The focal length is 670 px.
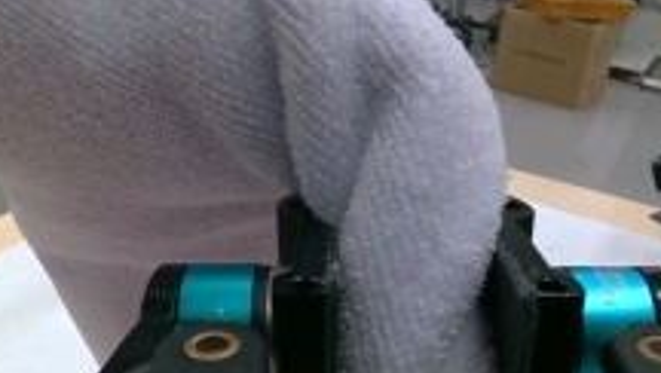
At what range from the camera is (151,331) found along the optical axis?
77 millimetres

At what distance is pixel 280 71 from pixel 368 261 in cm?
2.9

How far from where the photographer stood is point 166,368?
0.214 ft

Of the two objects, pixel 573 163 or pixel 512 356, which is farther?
pixel 573 163

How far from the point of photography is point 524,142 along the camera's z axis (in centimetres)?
240.9

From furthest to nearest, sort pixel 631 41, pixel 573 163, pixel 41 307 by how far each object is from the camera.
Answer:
pixel 631 41 → pixel 573 163 → pixel 41 307

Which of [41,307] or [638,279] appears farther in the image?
[41,307]

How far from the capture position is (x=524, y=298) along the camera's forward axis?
0.076 meters

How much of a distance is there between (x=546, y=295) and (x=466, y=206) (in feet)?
0.055

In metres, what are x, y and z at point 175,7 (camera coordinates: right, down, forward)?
(-0.021, -0.024, 0.090)

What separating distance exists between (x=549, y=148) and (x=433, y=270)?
7.915 feet

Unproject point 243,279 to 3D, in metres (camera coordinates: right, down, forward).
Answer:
(-0.011, 0.012, 0.082)

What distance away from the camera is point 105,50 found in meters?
0.092

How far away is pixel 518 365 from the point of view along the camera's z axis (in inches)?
3.03

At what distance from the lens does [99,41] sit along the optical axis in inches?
3.61

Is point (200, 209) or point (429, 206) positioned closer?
point (429, 206)

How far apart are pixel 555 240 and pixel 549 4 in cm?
244.3

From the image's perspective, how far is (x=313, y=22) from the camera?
8.7cm

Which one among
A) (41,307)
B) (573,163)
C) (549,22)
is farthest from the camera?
(549,22)

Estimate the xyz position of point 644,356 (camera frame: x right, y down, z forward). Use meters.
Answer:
(0.033, 0.018, 0.068)

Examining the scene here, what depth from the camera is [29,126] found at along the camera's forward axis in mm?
98

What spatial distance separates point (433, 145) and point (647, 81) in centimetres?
350.1
